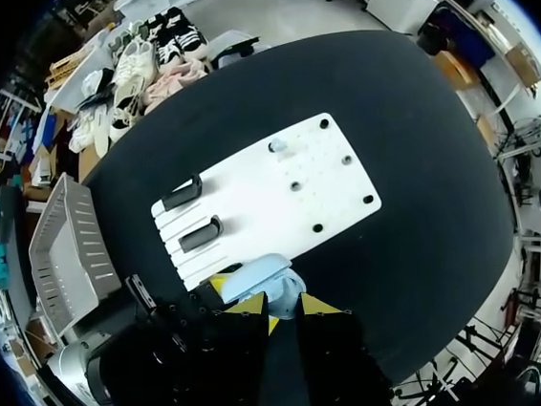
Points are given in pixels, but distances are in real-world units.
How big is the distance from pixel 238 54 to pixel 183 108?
0.894 metres

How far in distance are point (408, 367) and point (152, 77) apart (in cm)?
111.8

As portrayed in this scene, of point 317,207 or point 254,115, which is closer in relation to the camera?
point 317,207

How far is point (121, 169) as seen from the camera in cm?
28.9

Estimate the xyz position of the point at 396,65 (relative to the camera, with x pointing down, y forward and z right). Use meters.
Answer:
(-0.294, 0.284, 0.250)

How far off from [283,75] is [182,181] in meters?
0.233

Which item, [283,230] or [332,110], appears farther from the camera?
[332,110]

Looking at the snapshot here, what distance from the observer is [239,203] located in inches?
10.23

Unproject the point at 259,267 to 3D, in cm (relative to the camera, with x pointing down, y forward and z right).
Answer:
(3.7, 11.2, -0.7)

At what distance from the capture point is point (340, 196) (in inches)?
10.00

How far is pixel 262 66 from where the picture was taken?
0.293 m

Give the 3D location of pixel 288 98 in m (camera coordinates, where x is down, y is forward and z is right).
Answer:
(-0.161, 0.281, 0.025)

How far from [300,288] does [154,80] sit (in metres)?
0.830

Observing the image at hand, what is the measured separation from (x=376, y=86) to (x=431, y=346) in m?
0.508

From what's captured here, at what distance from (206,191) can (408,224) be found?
29.7cm

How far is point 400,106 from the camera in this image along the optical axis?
0.272 meters

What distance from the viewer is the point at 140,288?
127mm

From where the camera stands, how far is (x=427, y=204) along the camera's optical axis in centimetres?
25.2

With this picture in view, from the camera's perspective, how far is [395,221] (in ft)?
0.829

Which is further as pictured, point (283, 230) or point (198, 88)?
point (198, 88)

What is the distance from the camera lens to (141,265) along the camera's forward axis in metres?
0.267
